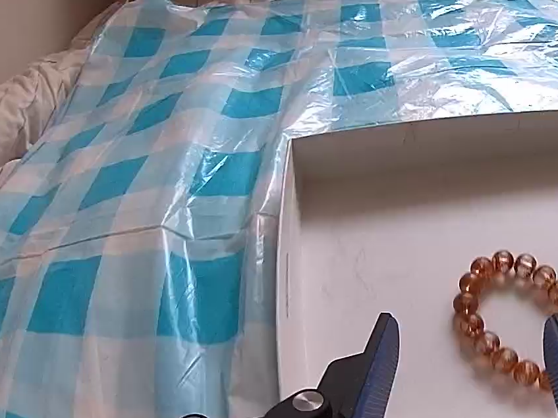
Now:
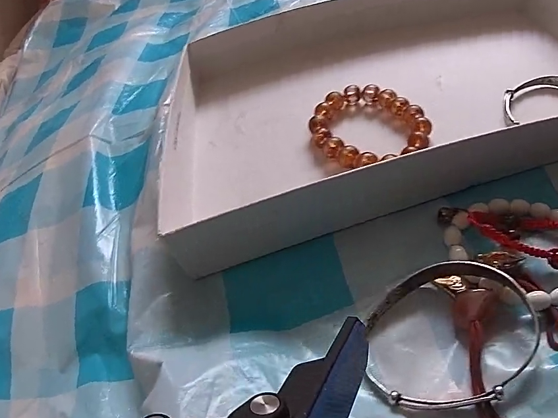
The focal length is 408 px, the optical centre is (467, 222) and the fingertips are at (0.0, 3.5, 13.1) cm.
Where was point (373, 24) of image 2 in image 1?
[516, 150]
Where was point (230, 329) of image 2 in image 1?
out of view
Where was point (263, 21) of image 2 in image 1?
[388, 124]
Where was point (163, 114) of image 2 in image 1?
[261, 231]
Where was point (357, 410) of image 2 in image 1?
out of view
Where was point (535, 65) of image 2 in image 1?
out of view
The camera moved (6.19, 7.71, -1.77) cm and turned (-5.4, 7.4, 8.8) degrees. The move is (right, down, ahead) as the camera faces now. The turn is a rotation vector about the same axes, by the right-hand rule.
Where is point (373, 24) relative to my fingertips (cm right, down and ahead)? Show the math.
In image 1: (516, 150)
Lens distortion: too large to triangulate
Estimated depth ≈ 28.1 cm
Right of the camera ≈ -7.2 cm
Down from the camera ≈ -15.2 cm
Offset = (right, down, depth) − fingertips = (-7.2, -15.2, 28.1) − (0.0, 3.5, 13.1) = (-7.2, -18.7, 15.0) cm
Would closing now pinch that exact spot? no
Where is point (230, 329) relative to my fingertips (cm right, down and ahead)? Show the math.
In image 1: out of view, so can't triangulate
Estimated depth ≈ 14.2 cm
Right of the camera ≈ -9.7 cm
Down from the camera ≈ 4.4 cm
Offset = (right, down, depth) − fingertips = (-9.7, 4.4, 14.2) − (0.0, 3.5, 13.1) = (-9.7, 0.9, 1.1) cm
Would closing now pinch that exact spot? no
